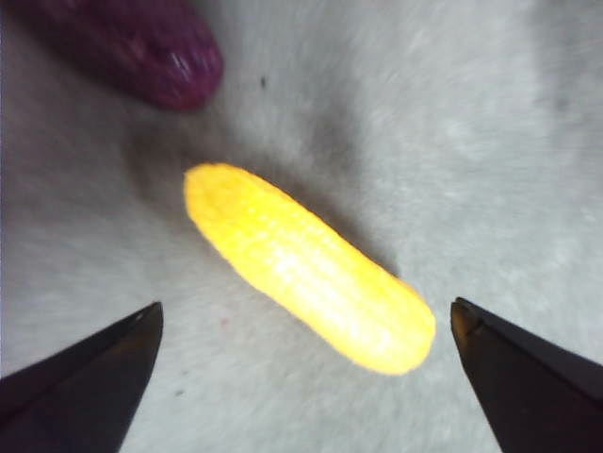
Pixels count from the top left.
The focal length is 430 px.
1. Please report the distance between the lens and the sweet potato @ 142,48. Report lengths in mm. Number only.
145
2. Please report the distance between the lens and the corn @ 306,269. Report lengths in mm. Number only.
167
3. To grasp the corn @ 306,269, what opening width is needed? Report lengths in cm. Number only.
3.8
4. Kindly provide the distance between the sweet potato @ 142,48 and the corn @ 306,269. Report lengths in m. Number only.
0.097
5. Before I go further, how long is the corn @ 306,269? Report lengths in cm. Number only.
13.3
